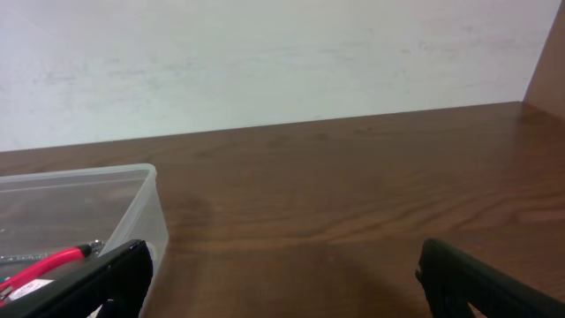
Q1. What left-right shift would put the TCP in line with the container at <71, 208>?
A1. 24.2 cm left.

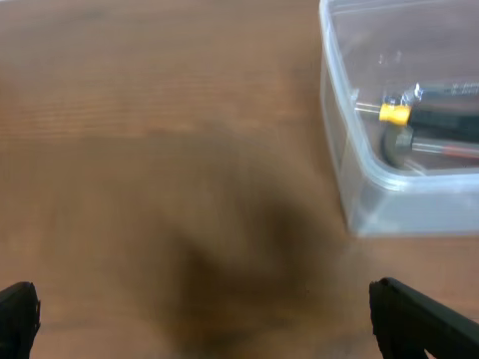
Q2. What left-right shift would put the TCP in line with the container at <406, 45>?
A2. 21.1 cm right.

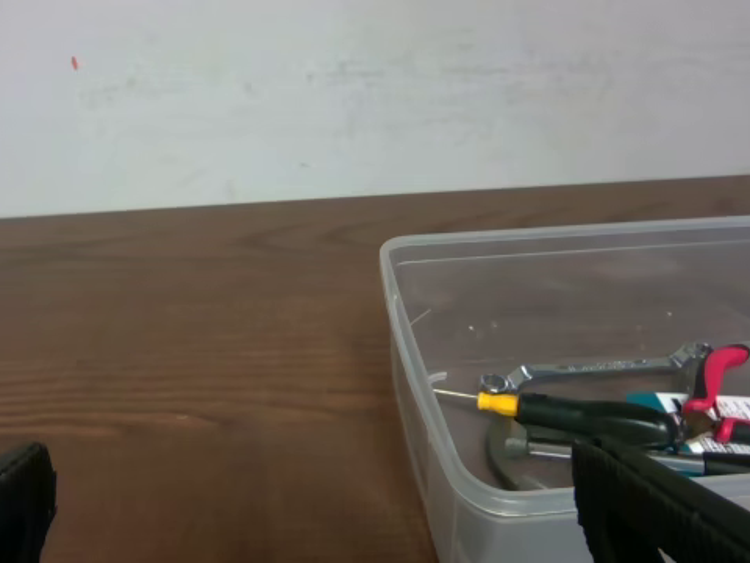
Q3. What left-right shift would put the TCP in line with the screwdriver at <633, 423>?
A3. 16.1 cm right.

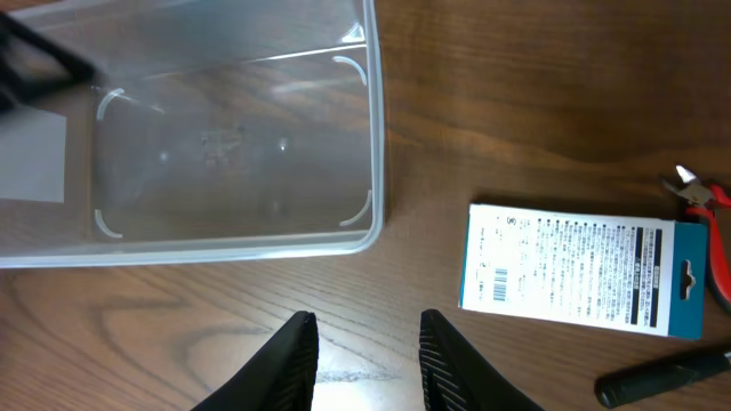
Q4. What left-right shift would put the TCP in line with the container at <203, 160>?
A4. 14.8 cm left.

